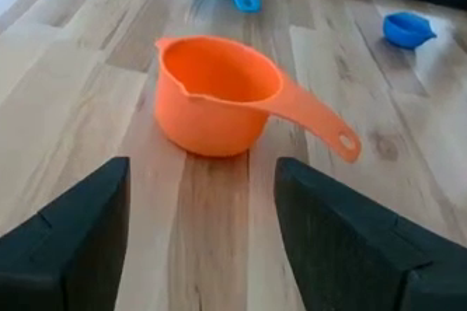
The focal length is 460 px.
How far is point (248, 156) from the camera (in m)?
0.323
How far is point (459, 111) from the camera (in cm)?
43.0
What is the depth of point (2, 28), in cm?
40.9
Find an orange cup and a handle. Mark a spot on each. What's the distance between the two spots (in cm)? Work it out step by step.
Orange cup: pixel (225, 87), depth ≈ 34.5 cm
Handle: pixel (296, 105), depth ≈ 28.9 cm
Gap in the image plane ≈ 4.1 cm
Depth gap = 34.5 - 28.9 = 5.6 cm
Distance = sqrt(gap in the image plane^2 + depth gap^2) = sqrt(4.1^2 + 5.6^2) = 6.9 cm
